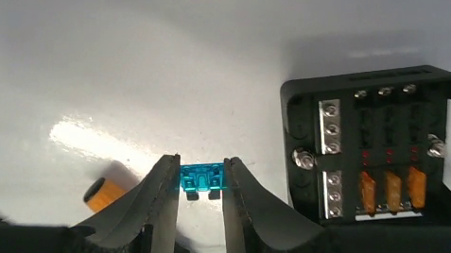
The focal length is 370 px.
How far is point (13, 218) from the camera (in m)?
0.255
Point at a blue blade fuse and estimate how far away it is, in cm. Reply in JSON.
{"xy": [203, 177], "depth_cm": 14.3}
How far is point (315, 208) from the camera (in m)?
0.213
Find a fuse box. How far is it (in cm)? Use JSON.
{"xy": [376, 144], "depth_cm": 19.4}
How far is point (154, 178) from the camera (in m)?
0.114
